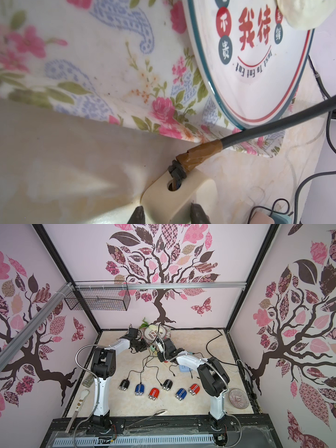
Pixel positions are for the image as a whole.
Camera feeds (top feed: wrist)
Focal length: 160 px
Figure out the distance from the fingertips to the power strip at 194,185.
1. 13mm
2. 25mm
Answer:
2
